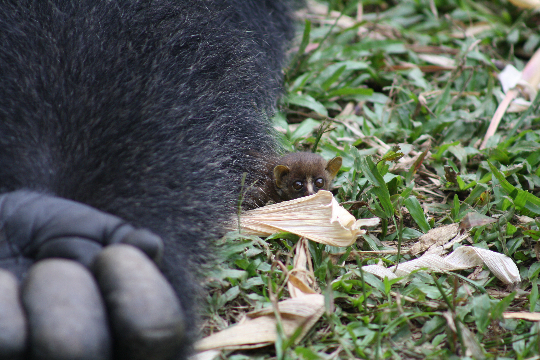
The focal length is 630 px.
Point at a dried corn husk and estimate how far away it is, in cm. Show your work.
Pixel: (454, 264)
Opposite edges: (362, 267), (514, 263)
Size in pixels = √((514 - 362)² + (267 - 263)²) = 152 px
True size ≈ 14.0 cm
Depth = focal length · true size / size in pixels = 630 · 14.0 / 152 = 58.0 cm
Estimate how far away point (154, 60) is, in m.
0.554
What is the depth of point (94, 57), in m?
0.528
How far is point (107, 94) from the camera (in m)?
0.513
